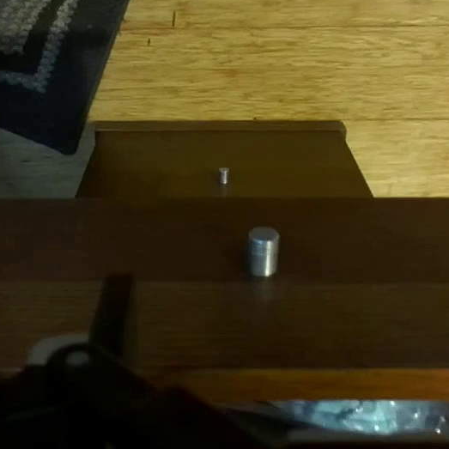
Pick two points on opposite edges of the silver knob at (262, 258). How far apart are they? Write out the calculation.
Real span ≈ 2.1 cm
Endpoints: (261, 278), (264, 227)
Span in the image = √((264 - 261)² + (278 - 227)²) = 51 px
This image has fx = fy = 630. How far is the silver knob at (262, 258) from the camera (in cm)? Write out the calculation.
Distance = focal length × real span / span in the image = 630 × 2.1 / 51 = 25.9 cm
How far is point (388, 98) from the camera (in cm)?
85.5
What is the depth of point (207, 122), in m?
0.883
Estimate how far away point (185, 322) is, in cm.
22.6
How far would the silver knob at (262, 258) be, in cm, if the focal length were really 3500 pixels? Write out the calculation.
Distance = focal length × real span / span in the image = 3500 × 2.1 / 51 = 144.1 cm
